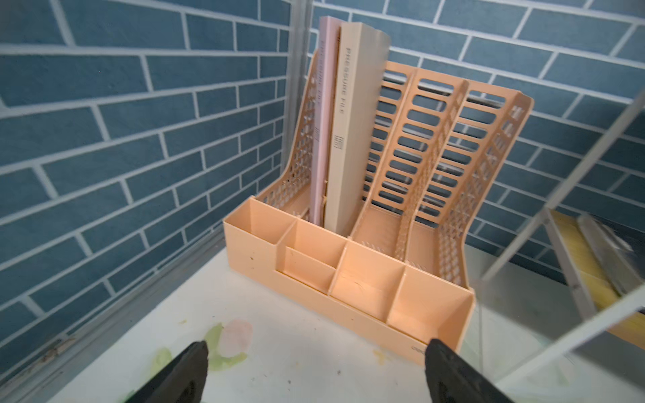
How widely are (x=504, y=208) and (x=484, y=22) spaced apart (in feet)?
1.041

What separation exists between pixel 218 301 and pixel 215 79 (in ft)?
1.034

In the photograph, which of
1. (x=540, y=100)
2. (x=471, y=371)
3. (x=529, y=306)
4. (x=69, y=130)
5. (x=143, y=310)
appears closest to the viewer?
(x=471, y=371)

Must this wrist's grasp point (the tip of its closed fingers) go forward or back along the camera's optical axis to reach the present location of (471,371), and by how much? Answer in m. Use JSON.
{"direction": "back", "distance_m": 0.024}

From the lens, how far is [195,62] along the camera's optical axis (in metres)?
0.316

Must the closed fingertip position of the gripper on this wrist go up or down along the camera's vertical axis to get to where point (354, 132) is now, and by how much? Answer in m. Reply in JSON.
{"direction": "up", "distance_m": 0.146}

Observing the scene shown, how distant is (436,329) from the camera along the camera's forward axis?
1.030 feet

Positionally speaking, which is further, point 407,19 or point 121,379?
point 407,19

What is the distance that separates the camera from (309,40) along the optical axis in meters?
0.487

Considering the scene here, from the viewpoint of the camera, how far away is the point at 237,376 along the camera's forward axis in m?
0.254

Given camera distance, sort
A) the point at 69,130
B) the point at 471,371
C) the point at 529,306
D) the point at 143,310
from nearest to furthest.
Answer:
the point at 471,371, the point at 69,130, the point at 143,310, the point at 529,306

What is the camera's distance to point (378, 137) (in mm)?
485

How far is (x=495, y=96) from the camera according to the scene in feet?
1.233

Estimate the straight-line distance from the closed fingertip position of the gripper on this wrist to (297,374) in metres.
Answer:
0.211

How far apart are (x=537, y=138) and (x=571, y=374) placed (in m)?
0.350

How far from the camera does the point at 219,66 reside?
35.5 cm

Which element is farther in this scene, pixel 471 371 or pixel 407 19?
pixel 407 19

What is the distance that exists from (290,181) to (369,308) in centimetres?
27.4

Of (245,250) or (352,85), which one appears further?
(245,250)

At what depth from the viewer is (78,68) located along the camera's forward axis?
0.706 feet

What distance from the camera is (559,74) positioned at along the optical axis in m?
0.350

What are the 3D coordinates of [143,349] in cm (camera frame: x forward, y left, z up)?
(25.9, 19.8, -14.5)

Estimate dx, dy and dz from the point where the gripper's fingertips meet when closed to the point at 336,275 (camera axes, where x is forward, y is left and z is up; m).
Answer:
(0.208, -0.027, -0.026)

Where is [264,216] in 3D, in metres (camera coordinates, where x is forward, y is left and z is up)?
(0.352, 0.080, -0.003)

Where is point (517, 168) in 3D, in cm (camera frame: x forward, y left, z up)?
(42.9, -38.4, 8.3)

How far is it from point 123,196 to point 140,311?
0.147m

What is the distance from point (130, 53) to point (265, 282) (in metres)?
0.303
